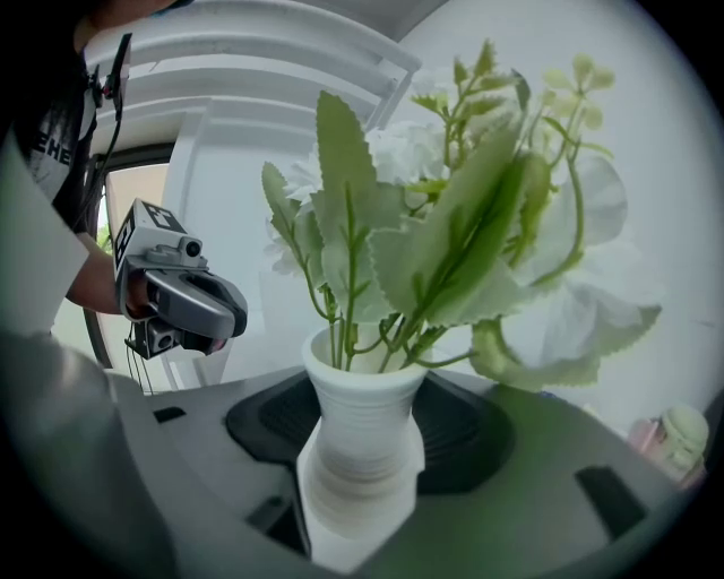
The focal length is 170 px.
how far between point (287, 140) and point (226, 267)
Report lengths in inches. 29.0 in
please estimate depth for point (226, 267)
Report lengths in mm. 675 mm
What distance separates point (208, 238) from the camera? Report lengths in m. 0.612 m
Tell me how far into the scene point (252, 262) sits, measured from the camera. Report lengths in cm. 73.5 cm
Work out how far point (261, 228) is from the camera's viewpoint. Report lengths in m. 0.734 m
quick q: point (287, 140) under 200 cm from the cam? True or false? True
